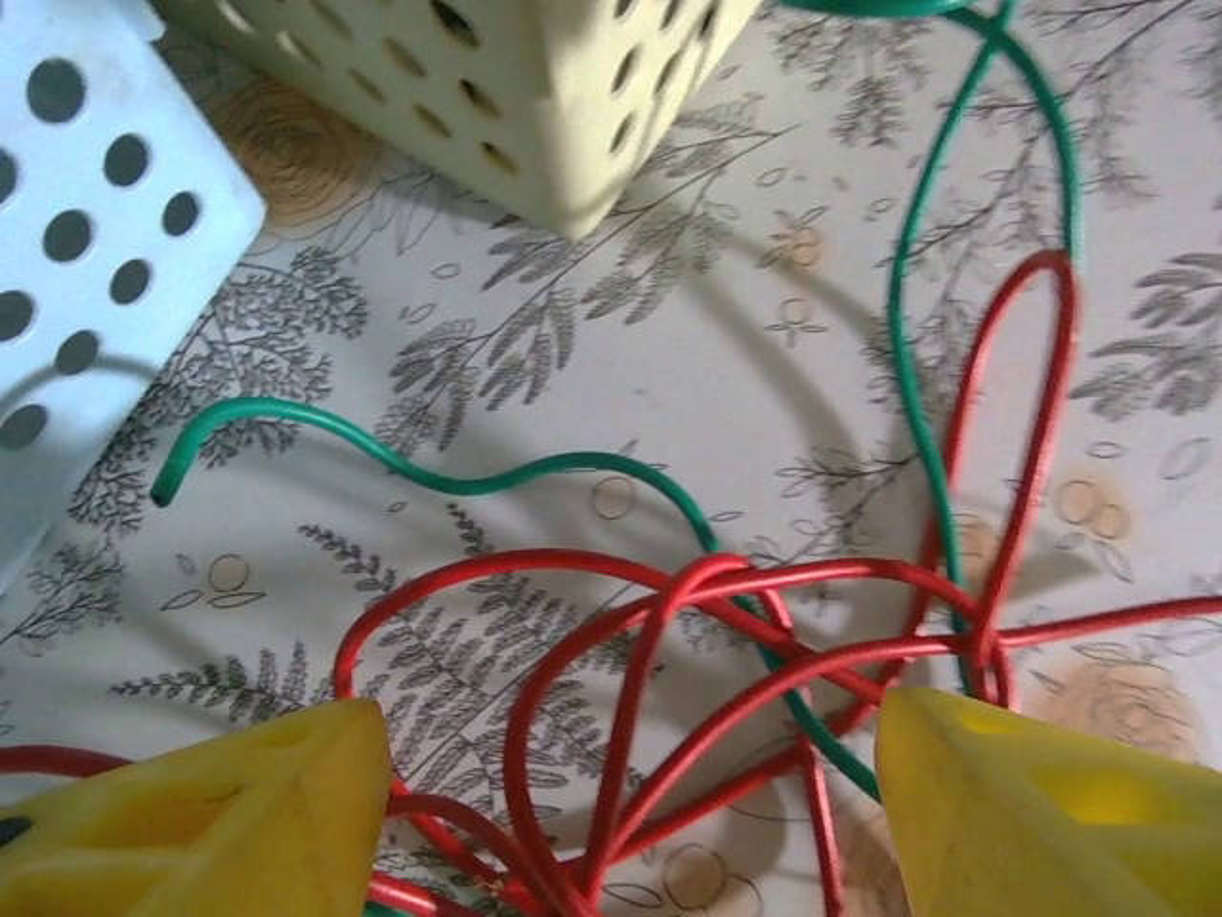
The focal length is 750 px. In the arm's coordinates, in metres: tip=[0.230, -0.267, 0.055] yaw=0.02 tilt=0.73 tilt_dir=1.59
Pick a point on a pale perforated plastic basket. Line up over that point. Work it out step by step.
Pale perforated plastic basket: at (128, 211)
Going straight down, the gripper lands at: (631, 716)
Error right in the image ≈ -0.078 m
Error up in the image ≈ 0.080 m
Image right, in the arm's axes = (cos(yaw), sin(yaw)) = (cos(0.02), sin(0.02)) = (1.000, 0.020)
Image up, in the arm's axes = (-sin(yaw), cos(yaw)) = (-0.020, 1.000)
Move = error right × image right + error up × image up = -0.078 × (1.000, 0.020) + 0.080 × (-0.020, 1.000) = (-0.080, 0.078) m
New position = tip + move = (0.230, -0.267) + (-0.080, 0.078) = (0.150, -0.189) m
Length of the move = √((-0.080)² + 0.078²) = 0.112 m
Lined up before moving (within 0.02 m)? 0.112 ≥ 0.02, so no
